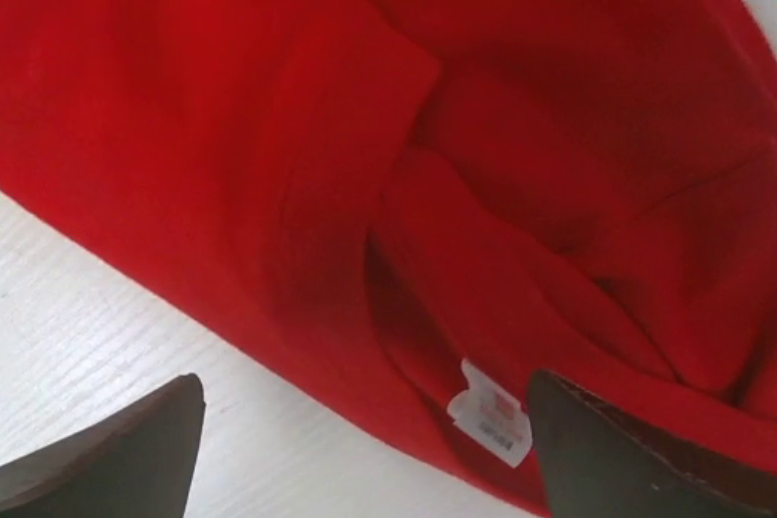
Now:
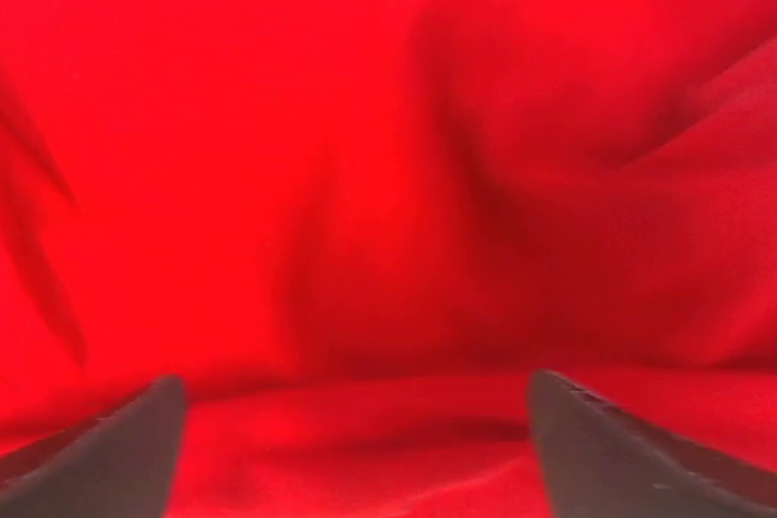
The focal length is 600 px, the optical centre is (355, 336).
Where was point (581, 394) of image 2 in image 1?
on the gripper
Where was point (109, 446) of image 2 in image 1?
on the gripper
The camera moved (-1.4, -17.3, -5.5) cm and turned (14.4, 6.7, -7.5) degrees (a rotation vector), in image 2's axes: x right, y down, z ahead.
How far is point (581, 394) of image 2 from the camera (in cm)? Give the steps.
In image 1: it moves with the camera, so can't triangulate
Depth ≈ 12.5 cm
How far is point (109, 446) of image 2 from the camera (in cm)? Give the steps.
In image 1: it moves with the camera, so can't triangulate
Depth ≈ 10.8 cm
